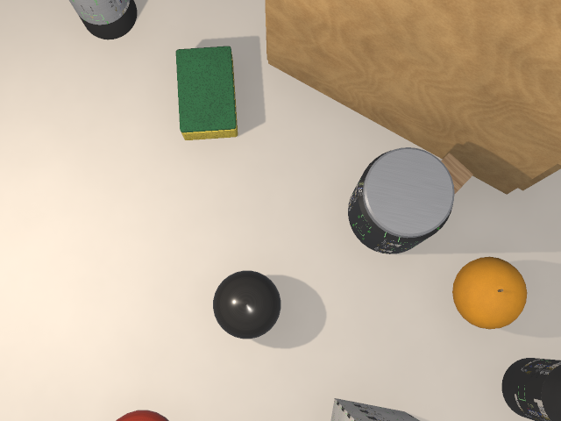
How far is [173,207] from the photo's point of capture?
0.788m

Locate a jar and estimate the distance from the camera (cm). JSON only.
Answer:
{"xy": [401, 200], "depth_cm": 66.5}

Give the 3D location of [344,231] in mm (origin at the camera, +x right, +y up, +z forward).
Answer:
(66, -21, 785)

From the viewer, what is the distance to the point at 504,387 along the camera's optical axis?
2.464ft

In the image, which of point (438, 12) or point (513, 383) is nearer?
point (438, 12)

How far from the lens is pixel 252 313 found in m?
0.706

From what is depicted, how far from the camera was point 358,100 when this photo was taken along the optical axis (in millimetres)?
770

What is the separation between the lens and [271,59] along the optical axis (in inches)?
31.31

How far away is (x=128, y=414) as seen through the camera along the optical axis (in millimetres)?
713

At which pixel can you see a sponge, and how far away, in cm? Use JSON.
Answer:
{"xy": [206, 93], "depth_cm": 76.9}

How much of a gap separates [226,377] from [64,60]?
1.245ft

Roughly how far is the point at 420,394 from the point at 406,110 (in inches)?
11.18

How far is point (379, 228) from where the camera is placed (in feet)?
2.221

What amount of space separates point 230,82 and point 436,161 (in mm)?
232

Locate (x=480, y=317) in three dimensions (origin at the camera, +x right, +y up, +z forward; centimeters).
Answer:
(19.1, -10.2, 71.9)

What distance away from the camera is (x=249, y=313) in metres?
0.706

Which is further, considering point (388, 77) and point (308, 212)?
point (308, 212)

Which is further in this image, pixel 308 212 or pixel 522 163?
pixel 308 212

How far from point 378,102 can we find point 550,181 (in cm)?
21.0
